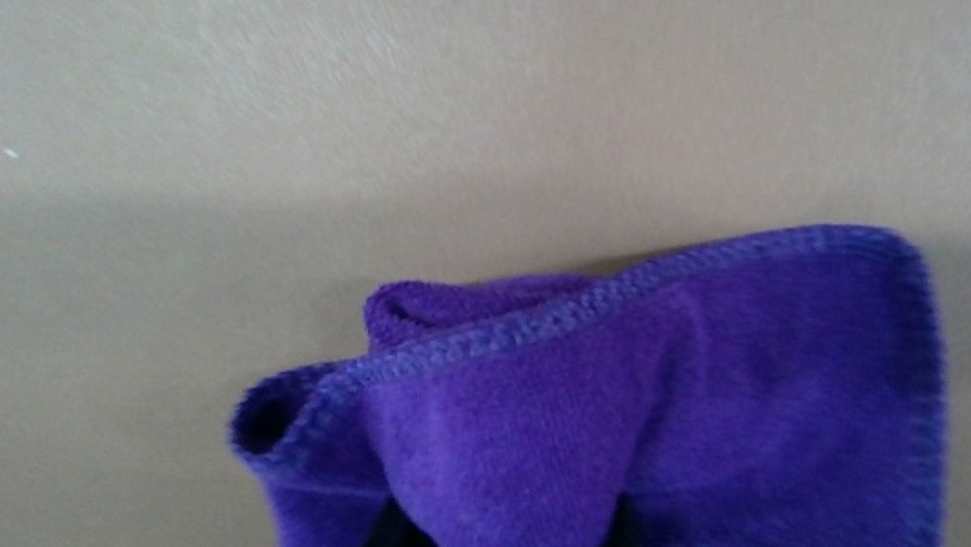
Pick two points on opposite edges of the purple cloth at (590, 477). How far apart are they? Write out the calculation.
Physical size ≈ 13.7 cm
Edges: (277, 520), (942, 429)
Size in the image = √((942 - 277)² + (520 - 429)²) = 671 px
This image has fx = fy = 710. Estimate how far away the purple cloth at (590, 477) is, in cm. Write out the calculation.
Distance = focal length · physical size / size in the image = 710 · 13.7 / 671 = 14.5 cm
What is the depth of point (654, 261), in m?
0.140
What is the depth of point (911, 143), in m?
0.142
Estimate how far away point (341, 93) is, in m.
0.147
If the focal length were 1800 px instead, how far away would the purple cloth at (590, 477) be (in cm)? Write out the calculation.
Distance = focal length · physical size / size in the image = 1800 · 13.7 / 671 = 36.8 cm
